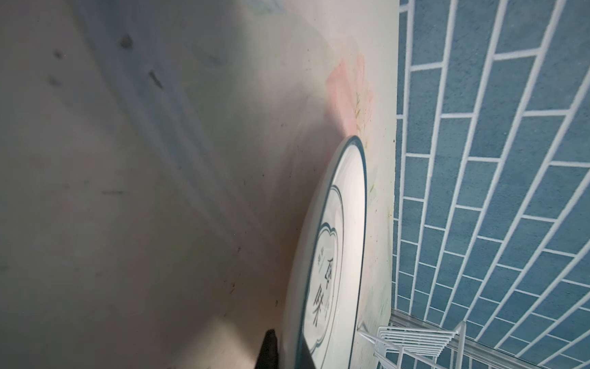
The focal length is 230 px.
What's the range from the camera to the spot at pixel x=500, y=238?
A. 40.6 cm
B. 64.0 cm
A.
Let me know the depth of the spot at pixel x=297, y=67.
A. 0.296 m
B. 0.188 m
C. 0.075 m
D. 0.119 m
D.
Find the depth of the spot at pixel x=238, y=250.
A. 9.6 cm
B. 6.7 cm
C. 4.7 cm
A.
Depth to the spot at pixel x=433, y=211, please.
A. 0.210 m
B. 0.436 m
B.
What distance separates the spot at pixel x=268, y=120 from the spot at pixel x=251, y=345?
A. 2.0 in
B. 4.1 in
B.
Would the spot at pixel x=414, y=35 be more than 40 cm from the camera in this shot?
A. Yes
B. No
B.
